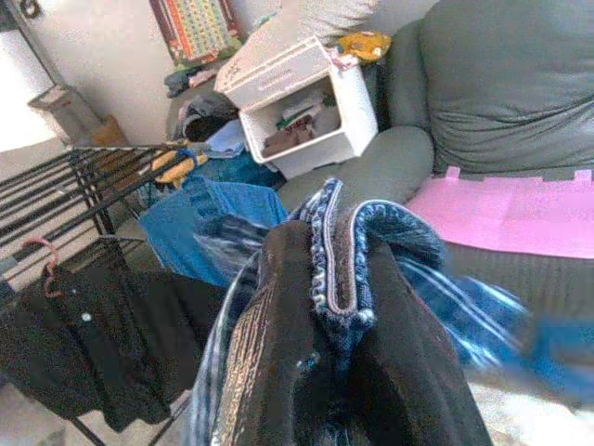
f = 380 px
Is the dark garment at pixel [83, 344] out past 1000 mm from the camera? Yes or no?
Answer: no
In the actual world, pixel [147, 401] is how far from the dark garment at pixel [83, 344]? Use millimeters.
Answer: Estimated: 166 mm.
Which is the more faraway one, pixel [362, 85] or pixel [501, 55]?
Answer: That's pixel [362, 85].
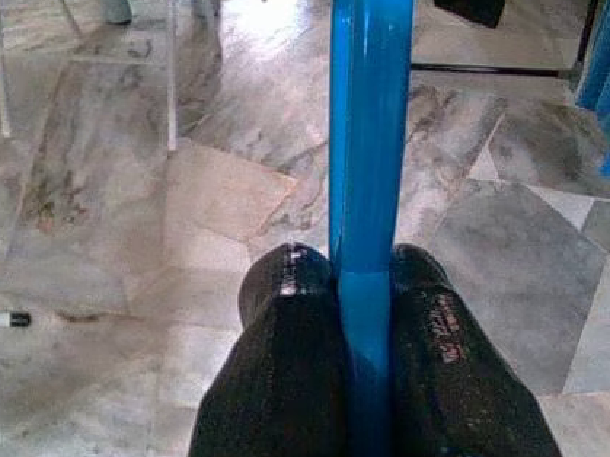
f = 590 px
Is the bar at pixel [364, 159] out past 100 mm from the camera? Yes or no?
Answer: no
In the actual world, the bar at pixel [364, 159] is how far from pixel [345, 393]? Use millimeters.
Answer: Estimated: 28 mm.
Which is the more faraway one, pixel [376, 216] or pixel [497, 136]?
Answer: That's pixel [497, 136].
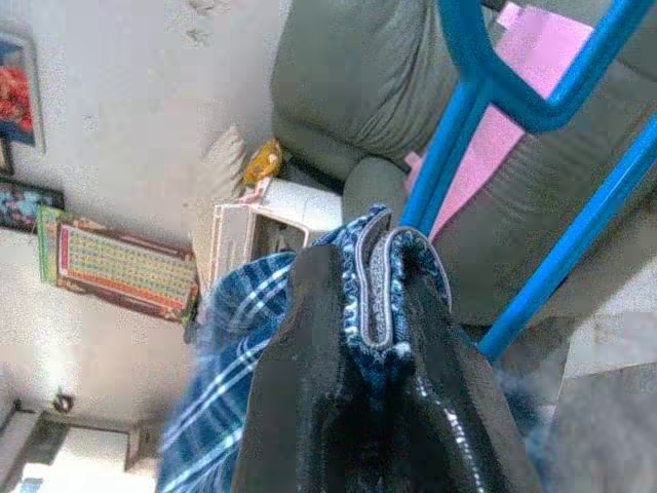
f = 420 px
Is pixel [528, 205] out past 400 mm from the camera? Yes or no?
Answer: yes
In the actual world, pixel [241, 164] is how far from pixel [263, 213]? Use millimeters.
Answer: Estimated: 349 mm.
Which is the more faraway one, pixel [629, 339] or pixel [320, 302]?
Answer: That's pixel [629, 339].
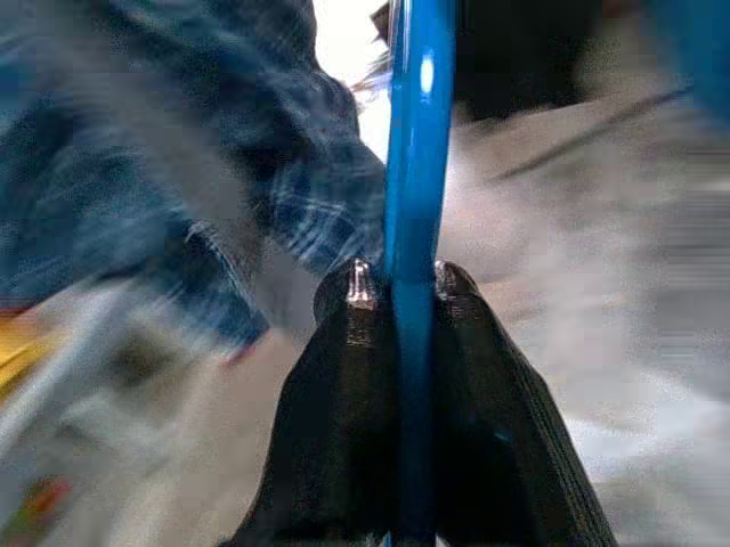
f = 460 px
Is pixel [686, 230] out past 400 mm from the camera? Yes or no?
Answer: yes
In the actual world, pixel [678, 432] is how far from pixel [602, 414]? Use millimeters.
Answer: Estimated: 110 mm.
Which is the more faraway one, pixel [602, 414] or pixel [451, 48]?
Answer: That's pixel [602, 414].
